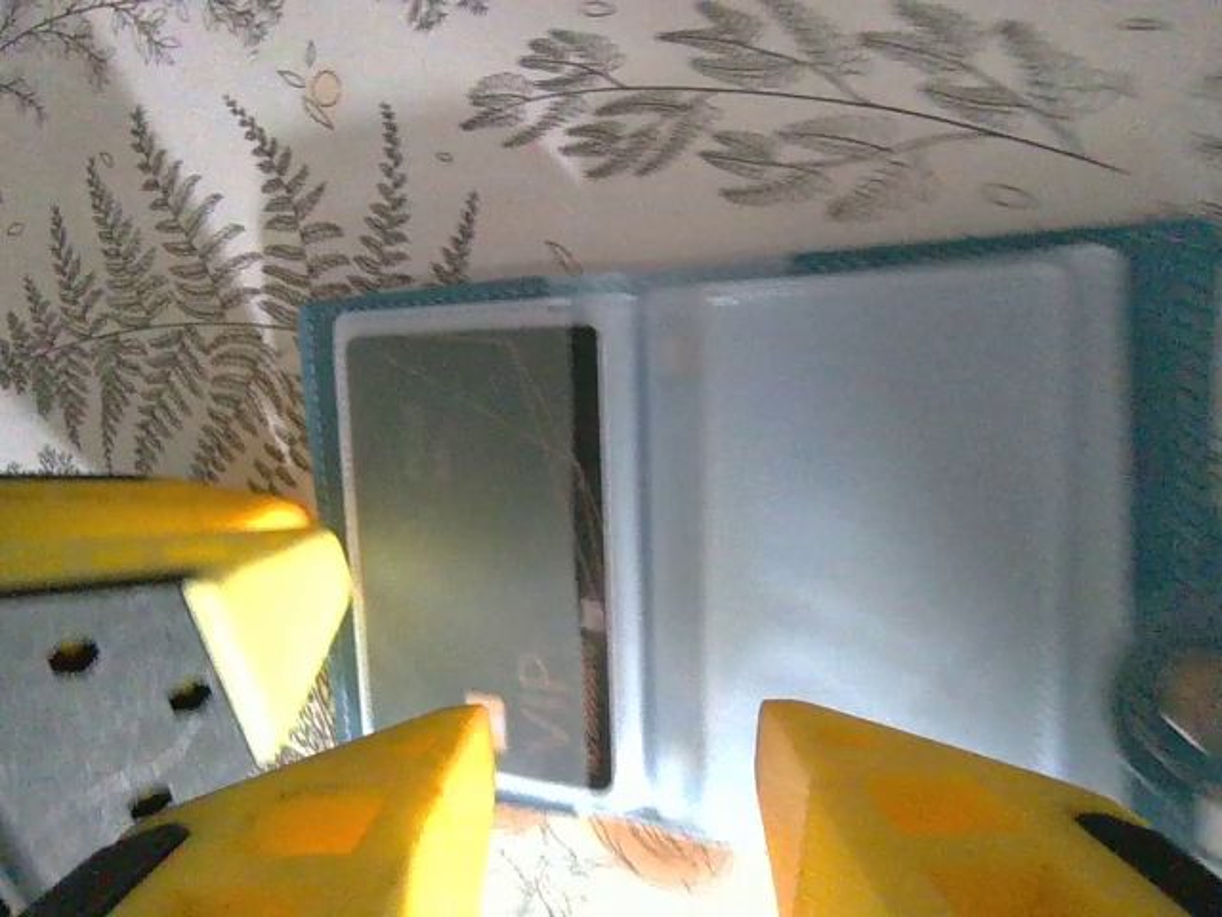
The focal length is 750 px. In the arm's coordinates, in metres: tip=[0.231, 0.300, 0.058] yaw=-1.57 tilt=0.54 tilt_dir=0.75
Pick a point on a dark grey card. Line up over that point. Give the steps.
Dark grey card: pixel (478, 554)
Spot straight below the gripper: (715, 643)
Offset right in the image ~ -0.046 m
Offset up in the image ~ 0.014 m
Image right, in the arm's axes = (cos(yaw), sin(yaw)) = (cos(-1.57), sin(-1.57)) = (0.001, -1.000)
Image up, in the arm's axes = (-sin(yaw), cos(yaw)) = (1.000, 0.001)
Move = offset right * image right + offset up * image up = -0.046 * (0.001, -1.000) + 0.014 * (1.000, 0.001) = (0.014, 0.046) m
Goal = tip + move = (0.231, 0.300) + (0.014, 0.046) = (0.245, 0.346) m
Length of the move = sqrt(0.014**2 + 0.046**2) = 0.048 m
Lined up already (within 0.02 m)? 0.048 >= 0.02, so no
